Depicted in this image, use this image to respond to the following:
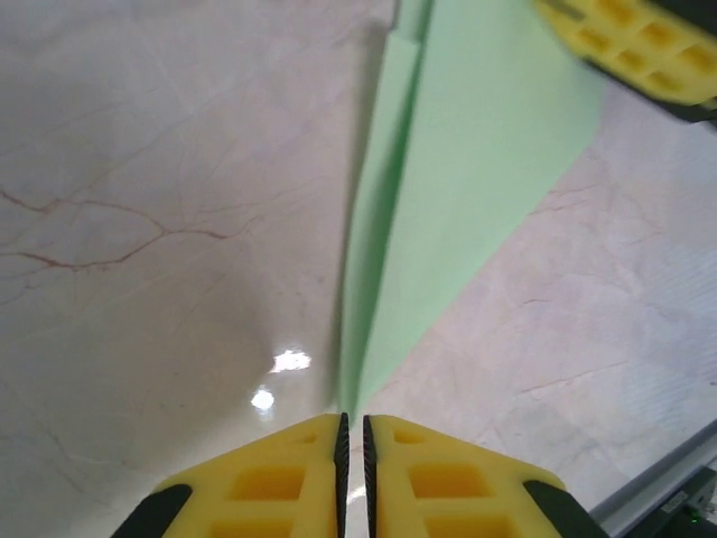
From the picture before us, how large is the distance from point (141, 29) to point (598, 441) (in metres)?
0.269

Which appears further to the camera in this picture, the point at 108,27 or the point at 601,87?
the point at 601,87

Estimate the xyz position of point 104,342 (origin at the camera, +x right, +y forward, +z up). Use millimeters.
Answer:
(-45, 80, -13)

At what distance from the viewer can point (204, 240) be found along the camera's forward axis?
0.284ft

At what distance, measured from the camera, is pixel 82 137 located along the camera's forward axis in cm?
7.1

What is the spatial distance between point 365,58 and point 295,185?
33 mm

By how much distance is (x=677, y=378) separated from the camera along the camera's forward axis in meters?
0.295

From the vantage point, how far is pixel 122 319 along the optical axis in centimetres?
8.1

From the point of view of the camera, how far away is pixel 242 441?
10.2 cm

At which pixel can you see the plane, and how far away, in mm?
[472,191], 130 mm

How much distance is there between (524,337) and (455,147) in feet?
0.272

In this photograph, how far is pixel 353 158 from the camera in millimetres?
103

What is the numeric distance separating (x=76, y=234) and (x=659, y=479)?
41.3 centimetres

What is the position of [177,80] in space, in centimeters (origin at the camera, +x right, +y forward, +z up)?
(-3.1, 7.7, 3.4)

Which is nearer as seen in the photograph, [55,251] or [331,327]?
[55,251]

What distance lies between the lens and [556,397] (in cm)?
19.4

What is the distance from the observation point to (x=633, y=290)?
0.217 m

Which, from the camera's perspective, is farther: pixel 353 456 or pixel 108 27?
pixel 353 456
